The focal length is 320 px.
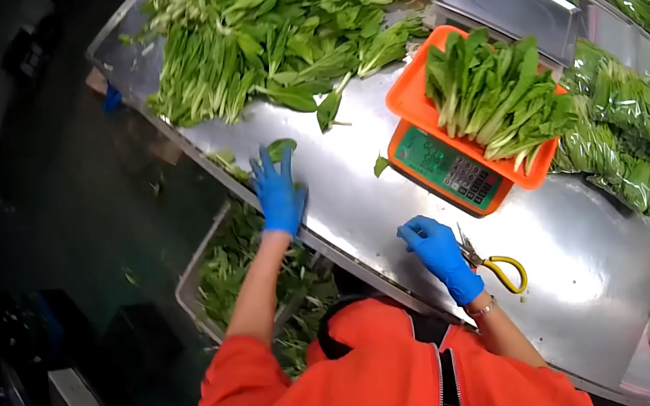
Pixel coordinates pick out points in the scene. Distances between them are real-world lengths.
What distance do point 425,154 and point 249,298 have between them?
0.382 metres

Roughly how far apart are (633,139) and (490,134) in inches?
15.59

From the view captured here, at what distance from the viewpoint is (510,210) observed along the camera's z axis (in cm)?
52.8

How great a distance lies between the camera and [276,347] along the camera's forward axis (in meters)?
1.402

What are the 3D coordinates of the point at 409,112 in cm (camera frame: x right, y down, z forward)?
(13.5, -14.8, 48.7)

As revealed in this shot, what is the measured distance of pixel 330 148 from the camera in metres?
0.626

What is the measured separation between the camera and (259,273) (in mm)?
467

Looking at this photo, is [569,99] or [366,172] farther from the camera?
[366,172]

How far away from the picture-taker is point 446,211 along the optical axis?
1.829 feet

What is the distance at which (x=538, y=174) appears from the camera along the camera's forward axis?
0.425 meters

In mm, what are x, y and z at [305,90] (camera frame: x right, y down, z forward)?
(-46, -235, 636)

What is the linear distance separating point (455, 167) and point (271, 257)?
0.343 metres

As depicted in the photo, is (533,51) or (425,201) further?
(425,201)

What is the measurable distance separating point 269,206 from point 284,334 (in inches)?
39.54

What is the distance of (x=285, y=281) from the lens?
109.8 centimetres

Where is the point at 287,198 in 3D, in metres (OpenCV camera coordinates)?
(-0.067, -0.008, 0.550)

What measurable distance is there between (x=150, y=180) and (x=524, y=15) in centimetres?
197.0

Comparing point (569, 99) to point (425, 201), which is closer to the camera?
point (569, 99)

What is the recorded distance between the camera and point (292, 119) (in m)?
0.656

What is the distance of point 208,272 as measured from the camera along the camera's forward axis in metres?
1.219

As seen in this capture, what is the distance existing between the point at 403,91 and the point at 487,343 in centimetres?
42.4
